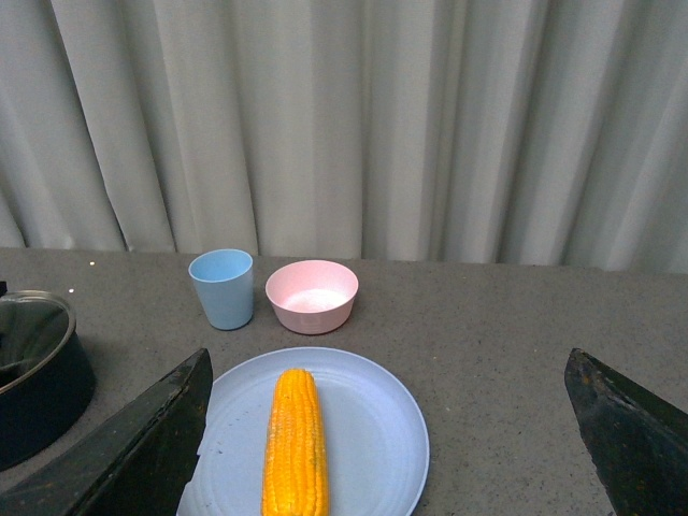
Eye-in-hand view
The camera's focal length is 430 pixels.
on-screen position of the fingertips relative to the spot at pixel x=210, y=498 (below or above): above
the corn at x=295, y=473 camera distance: 0.322 meters
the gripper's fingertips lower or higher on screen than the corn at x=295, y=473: higher
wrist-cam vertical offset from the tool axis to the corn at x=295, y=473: down 0.229 meters
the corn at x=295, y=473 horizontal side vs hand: left
